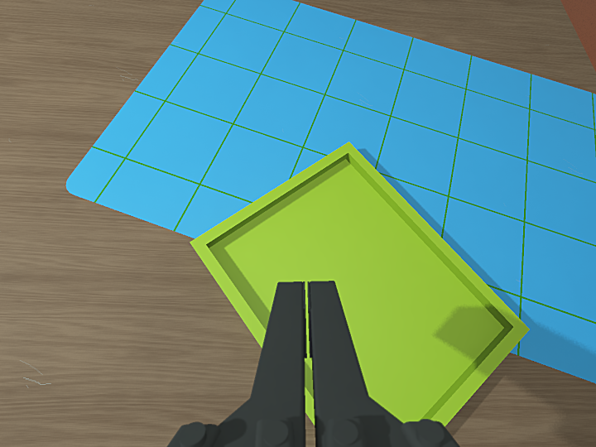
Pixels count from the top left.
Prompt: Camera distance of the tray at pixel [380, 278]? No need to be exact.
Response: 20 cm

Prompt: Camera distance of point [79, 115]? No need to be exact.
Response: 23 cm

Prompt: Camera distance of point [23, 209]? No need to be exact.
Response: 20 cm

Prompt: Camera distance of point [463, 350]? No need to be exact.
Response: 19 cm

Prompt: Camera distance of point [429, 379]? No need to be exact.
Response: 18 cm

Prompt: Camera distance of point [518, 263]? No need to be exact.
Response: 21 cm

